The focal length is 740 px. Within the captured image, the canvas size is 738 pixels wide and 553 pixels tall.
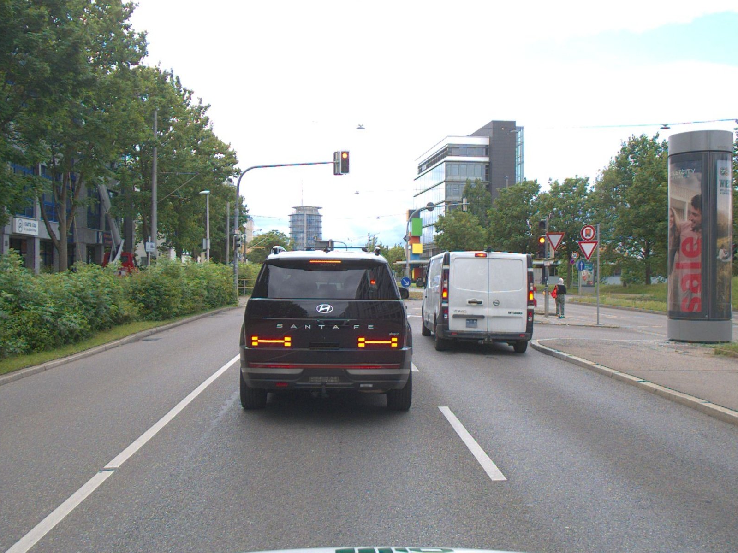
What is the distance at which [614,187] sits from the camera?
66.5 meters

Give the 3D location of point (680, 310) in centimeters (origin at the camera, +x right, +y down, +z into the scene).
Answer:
(753, 80, 1814)

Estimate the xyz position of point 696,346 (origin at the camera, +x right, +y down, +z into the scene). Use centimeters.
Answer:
(723, 148, 1661)

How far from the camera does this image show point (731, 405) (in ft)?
28.0

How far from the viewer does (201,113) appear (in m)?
54.7

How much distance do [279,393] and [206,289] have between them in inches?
751

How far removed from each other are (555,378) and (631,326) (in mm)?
19261

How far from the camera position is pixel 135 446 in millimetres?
6555

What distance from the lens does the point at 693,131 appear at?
17.8 metres

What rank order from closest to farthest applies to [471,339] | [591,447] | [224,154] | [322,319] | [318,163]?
[591,447], [322,319], [471,339], [318,163], [224,154]

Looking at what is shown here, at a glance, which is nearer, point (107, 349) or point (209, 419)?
point (209, 419)

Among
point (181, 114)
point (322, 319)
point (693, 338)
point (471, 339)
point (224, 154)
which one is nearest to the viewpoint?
point (322, 319)

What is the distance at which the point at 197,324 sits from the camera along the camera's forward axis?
74.6 ft

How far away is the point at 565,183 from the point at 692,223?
157 ft

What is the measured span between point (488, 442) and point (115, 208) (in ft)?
136

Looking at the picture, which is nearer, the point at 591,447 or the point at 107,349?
the point at 591,447

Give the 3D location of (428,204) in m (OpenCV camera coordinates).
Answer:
(4.17, -4.85, 52.45)

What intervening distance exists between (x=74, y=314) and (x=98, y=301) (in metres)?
1.76

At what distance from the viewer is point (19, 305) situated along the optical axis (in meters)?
13.4

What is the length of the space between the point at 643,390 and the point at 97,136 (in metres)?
26.6

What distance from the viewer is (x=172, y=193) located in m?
46.8

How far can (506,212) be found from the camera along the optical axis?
70535 mm

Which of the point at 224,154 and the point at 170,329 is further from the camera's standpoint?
the point at 224,154
